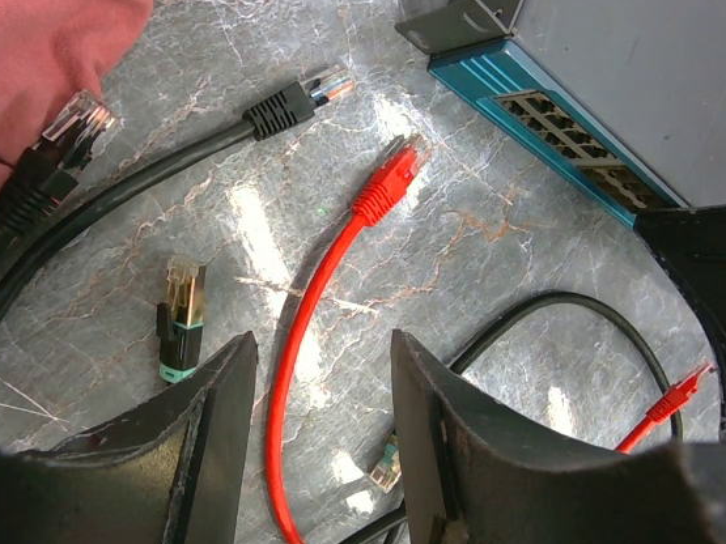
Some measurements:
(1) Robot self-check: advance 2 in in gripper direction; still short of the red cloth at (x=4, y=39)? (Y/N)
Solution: N
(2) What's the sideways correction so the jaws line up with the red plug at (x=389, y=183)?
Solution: right: 1.0 in
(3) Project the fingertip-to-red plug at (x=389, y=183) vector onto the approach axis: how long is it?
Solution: 3.1 in
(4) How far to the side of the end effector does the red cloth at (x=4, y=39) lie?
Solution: left: 2.8 in
